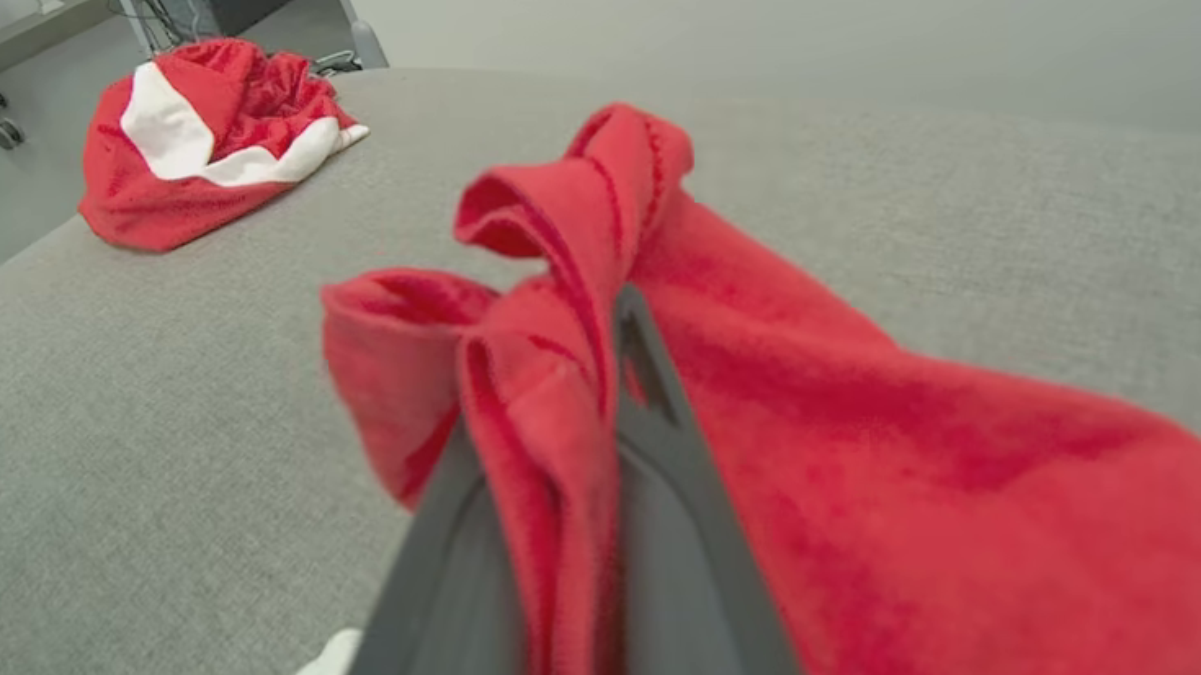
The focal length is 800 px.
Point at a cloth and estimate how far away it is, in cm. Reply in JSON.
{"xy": [223, 123], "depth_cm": 44.5}
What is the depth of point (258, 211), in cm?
41.1
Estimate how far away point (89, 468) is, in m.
0.28
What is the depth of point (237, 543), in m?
0.23
